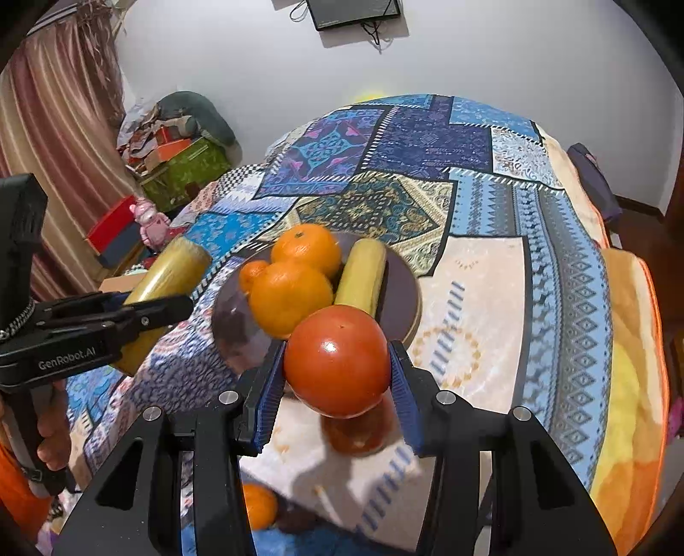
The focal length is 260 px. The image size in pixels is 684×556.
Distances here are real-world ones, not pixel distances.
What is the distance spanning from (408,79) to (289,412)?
1370 mm

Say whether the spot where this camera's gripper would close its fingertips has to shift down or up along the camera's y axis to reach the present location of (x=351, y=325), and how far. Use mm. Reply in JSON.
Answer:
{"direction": "up", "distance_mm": 20}

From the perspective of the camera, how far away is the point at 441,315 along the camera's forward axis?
0.689 ft

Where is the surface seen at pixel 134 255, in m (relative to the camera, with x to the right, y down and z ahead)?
(-0.813, -0.112, 0.843)

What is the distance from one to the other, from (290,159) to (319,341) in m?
0.485

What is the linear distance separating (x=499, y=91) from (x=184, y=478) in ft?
5.081

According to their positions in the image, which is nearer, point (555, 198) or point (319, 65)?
point (555, 198)

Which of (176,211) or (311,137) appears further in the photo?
(176,211)

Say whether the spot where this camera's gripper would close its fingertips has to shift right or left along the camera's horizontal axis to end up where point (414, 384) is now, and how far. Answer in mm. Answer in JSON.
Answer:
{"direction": "right", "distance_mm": 27}

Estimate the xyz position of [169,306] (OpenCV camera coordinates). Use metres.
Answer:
(-0.102, 0.014, 0.141)

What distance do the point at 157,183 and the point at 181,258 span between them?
5.074ft

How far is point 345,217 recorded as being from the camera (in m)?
0.343

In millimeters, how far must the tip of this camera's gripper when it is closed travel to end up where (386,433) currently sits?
64

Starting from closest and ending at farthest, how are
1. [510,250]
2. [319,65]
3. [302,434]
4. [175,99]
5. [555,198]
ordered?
[302,434]
[510,250]
[555,198]
[319,65]
[175,99]

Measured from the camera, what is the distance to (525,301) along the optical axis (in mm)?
176

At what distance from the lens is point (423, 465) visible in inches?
5.26

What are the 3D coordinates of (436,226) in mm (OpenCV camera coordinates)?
(124, -70, 299)

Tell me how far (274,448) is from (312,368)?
0.111 metres

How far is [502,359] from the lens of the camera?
0.162m

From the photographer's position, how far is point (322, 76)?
103.7 centimetres

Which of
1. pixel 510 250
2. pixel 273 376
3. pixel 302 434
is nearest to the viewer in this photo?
pixel 273 376

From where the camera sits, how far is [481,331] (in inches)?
7.26

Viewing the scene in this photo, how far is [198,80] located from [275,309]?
1.772m

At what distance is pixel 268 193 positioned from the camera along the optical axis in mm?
456

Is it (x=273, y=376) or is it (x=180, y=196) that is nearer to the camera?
(x=273, y=376)

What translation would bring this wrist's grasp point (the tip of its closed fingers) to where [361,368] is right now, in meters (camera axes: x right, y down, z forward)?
(0.009, -0.005, -0.033)

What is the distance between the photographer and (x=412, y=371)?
0.304 ft
